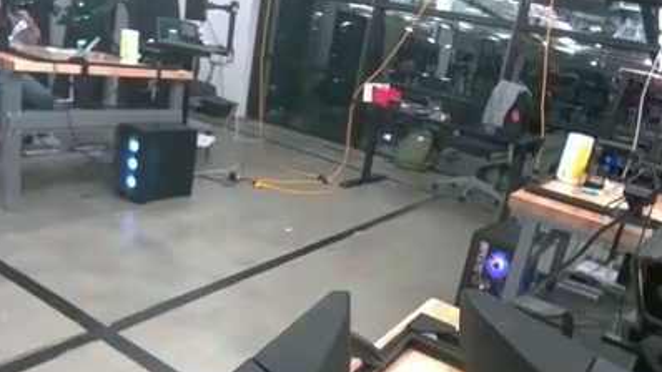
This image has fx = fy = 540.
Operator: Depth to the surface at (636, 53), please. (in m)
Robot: 4.21 metres
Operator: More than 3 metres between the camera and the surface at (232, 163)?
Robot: yes
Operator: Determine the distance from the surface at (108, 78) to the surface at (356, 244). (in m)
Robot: 1.93 metres
